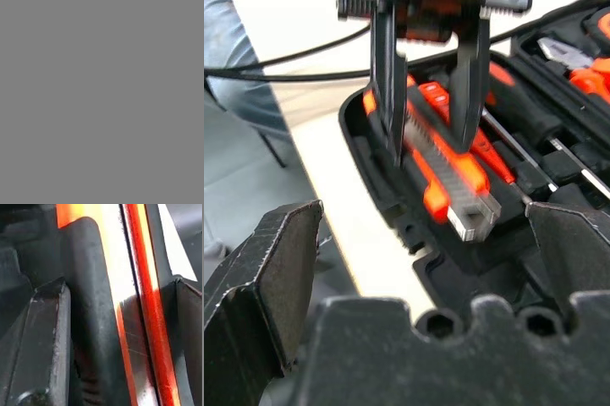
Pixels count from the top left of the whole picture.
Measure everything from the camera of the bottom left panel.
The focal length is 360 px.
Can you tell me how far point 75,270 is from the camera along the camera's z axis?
8.8 centimetres

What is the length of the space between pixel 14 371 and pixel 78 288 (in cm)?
3.1

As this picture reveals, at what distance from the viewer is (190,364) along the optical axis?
8.5cm

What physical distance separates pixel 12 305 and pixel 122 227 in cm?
4.7

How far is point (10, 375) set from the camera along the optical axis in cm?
6.2

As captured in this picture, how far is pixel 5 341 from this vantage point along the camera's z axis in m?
0.07

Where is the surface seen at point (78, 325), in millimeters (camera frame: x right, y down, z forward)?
(-6, 5, 88)

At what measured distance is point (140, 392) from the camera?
0.288 feet

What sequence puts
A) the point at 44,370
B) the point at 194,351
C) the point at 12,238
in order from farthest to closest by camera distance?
the point at 12,238 → the point at 194,351 → the point at 44,370

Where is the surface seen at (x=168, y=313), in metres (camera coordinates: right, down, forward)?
(0.017, 0.002, 0.092)

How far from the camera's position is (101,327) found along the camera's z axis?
85mm

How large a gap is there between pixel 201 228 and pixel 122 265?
0.995ft

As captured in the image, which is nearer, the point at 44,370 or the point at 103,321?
the point at 44,370

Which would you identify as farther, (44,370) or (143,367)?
(143,367)

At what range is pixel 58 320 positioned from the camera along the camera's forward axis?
2.90 inches

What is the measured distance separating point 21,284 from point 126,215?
0.149 ft

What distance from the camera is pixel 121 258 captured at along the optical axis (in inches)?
3.61

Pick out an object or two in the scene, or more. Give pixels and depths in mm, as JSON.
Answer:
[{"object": "black-and-orange utility knife", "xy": [109, 306], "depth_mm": 87}]
